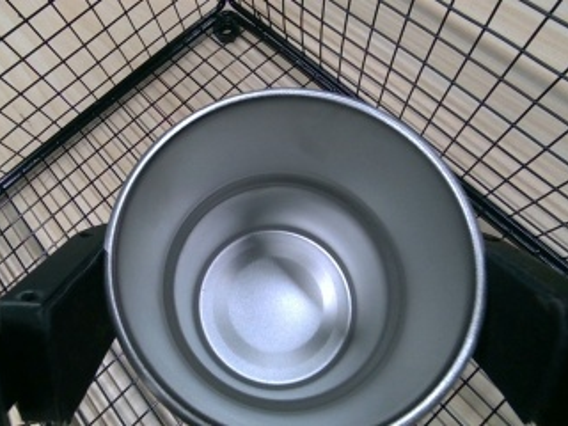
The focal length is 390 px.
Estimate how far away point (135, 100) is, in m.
0.216
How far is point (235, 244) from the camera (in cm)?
11.4
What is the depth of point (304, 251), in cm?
11.3
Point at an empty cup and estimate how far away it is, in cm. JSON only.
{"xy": [284, 267], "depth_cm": 11.5}
